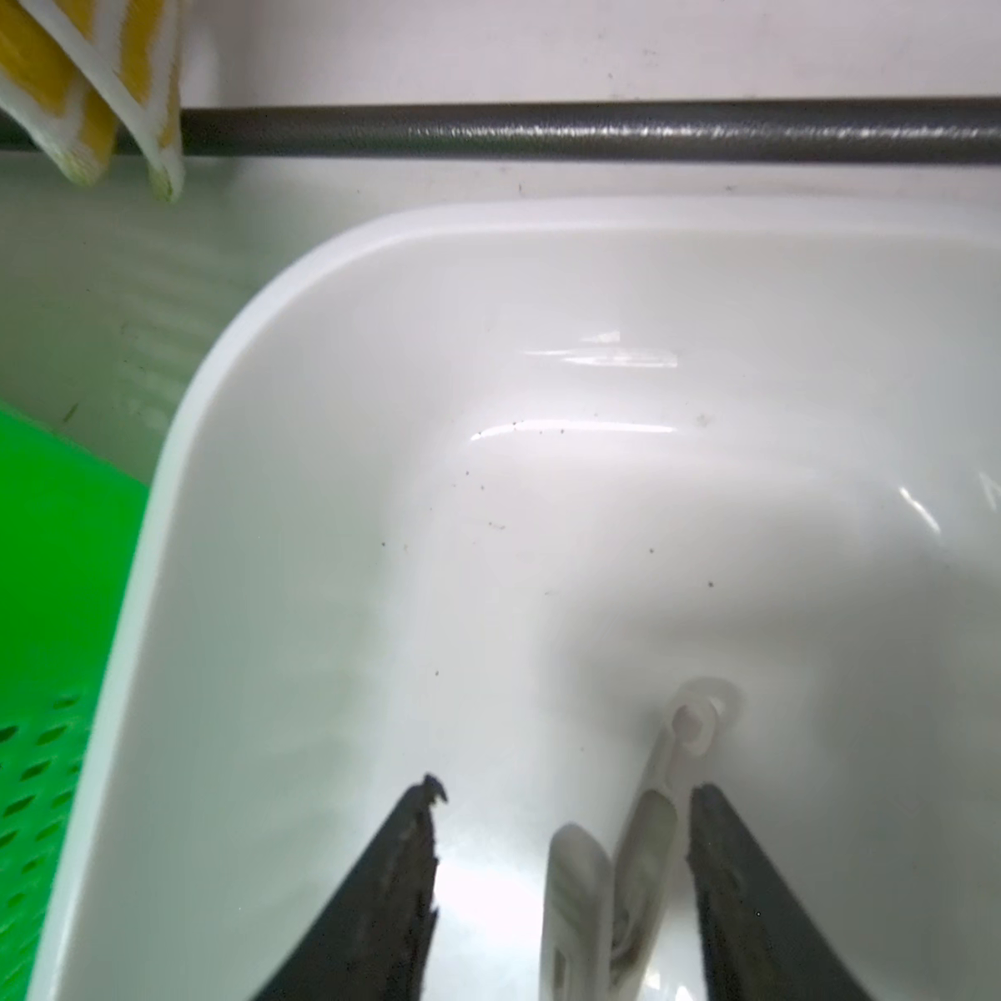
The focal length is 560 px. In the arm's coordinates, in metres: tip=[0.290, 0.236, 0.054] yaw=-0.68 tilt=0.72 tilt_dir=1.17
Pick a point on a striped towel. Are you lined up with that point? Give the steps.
Striped towel: pixel (78, 64)
Going straight down, the gripper lands at: (604, 762)
Error right in the image ≈ -0.107 m
Error up in the image ≈ 0.144 m
Image right, in the arm's axes = (cos(yaw), sin(yaw)) = (cos(-0.68), sin(-0.68)) = (0.778, -0.629)
Image up, in the arm's axes = (-sin(yaw), cos(yaw)) = (0.629, 0.778)
Move = error right * image right + error up * image up = -0.107 * (0.778, -0.629) + 0.144 * (0.629, 0.778) = (0.007, 0.179) m
Goal = tip + move = (0.290, 0.236) + (0.007, 0.179) = (0.297, 0.415) m
Length of the move = sqrt(0.007^2 + 0.179^2) = 0.179 m
Lined up (within 0.02 m)? 0.179 >= 0.02, so no
